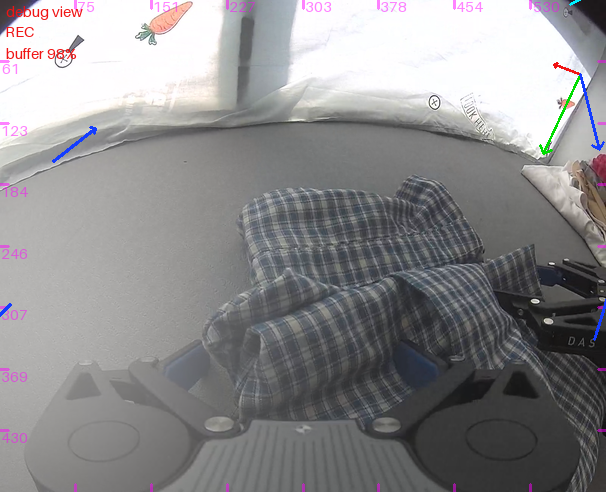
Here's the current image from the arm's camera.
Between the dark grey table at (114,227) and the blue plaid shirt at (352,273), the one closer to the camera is the blue plaid shirt.
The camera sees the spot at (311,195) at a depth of 18.1 centimeters.
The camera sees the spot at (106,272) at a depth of 17.2 centimeters.
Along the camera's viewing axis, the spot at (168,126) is 28.5 centimeters out.
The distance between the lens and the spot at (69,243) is 18.1 centimeters.
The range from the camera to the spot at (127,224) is 20.1 centimeters.
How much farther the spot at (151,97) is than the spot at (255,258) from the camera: 12.2 centimeters.
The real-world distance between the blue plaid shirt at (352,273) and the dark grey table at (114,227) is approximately 19.3 centimeters.
